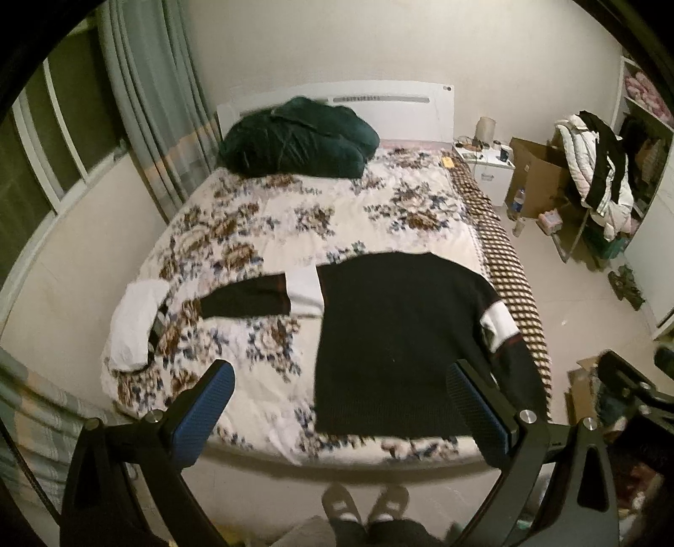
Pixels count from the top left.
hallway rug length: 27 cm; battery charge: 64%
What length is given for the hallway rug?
27 cm

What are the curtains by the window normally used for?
They are normally used to block light and give privacy.

How far from the camera would you say the flowered bed cover located at (295, 210) is? (Unit: cm) Just the number.
108

What is the depth value of the white garment located at (135, 323)? (Unit: cm) Just the number.
68

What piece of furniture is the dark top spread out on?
It is spread out on a bed.

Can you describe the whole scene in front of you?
I see a bedroom with a bed under a floral cover, and a black sweater with white bands on its sleeves is laid out on it. A dark green bundle sits near the white headboard, and there are curtains and a window on the left. On the right are a small white bedside cabinet, a cardboard box, and a chair or stand piled with clothes.

Tell me: the spot at pixel (214, 466) or the spot at pixel (346, 105), which is nearer the camera?
spot at pixel (214, 466)

please estimate depth for the black sweater located at (395, 337)
(Unit: cm) Just the number.
70

